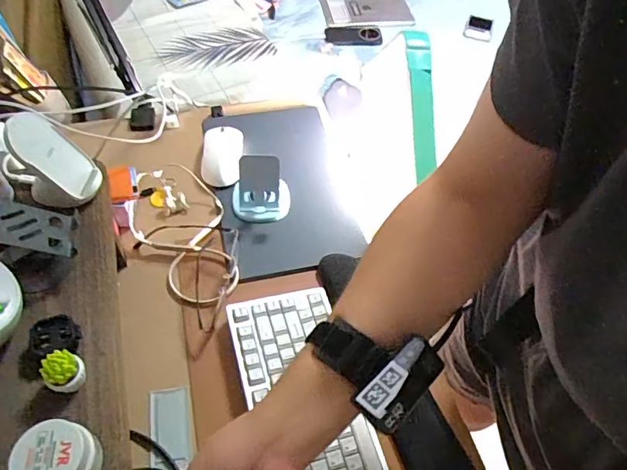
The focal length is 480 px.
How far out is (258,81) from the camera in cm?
101.5

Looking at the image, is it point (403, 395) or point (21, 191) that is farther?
point (21, 191)

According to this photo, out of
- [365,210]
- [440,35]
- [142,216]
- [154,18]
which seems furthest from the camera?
[440,35]

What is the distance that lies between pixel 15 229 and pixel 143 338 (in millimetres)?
225

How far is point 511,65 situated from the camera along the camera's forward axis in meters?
0.31

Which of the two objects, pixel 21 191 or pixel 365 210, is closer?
pixel 21 191

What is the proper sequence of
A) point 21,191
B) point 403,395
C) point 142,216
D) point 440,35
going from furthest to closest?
point 440,35
point 142,216
point 21,191
point 403,395

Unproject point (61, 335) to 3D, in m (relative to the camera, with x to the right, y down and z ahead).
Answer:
(-0.259, 0.103, 0.497)

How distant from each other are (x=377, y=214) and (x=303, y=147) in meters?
0.24

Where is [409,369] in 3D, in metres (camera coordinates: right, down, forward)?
(0.067, 0.094, 0.336)

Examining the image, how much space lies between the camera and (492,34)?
1.32m

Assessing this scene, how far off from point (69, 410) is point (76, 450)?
0.242 feet

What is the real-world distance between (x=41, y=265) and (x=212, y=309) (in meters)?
0.21

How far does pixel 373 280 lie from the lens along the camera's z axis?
0.39 metres

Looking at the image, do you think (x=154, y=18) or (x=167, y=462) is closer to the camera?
(x=167, y=462)

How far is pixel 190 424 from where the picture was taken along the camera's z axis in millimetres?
552

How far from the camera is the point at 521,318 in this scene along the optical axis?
477 mm

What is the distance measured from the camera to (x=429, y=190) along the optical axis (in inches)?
15.03

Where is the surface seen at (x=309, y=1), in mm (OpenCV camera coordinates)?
(-12, -664, 1376)

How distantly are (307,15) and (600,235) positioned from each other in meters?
1.22

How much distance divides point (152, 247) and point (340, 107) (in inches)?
22.95

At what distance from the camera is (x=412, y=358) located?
0.34 metres

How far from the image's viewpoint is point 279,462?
1.165 ft
